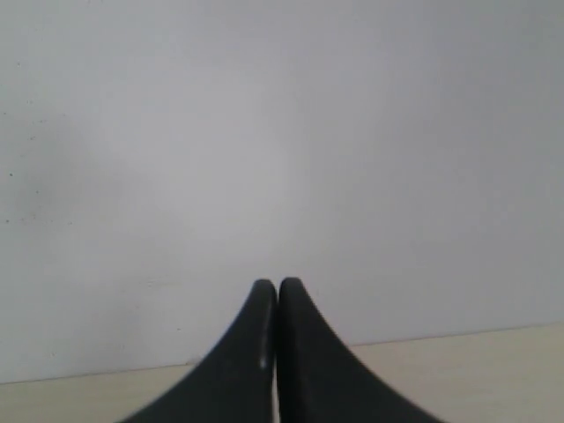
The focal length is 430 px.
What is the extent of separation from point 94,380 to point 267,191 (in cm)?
43.4

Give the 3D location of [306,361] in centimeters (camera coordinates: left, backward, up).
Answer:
(-0.5, -7.8, -3.0)

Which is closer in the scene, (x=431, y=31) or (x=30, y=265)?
(x=431, y=31)

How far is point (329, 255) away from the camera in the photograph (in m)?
0.638

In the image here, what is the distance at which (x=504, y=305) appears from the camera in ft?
2.203

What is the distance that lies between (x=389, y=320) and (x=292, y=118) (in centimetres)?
35.8

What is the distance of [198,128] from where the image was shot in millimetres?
559

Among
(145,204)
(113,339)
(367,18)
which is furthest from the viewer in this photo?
(113,339)

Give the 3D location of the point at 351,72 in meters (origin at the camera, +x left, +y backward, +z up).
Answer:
(-0.085, -0.530, 0.146)

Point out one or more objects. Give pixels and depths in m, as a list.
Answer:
- desk (467, 362): 0.650 m
- wall (283, 132): 0.560 m

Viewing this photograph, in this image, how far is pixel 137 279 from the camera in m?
0.652

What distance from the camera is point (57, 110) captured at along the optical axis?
1.822 ft

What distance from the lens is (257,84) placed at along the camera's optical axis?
0.533 m

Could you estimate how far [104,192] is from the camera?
59.9cm

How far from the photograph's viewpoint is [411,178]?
589 mm

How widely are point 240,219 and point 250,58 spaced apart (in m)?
0.220

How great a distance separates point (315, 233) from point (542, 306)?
1.228 ft

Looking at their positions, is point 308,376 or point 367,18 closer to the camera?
point 308,376
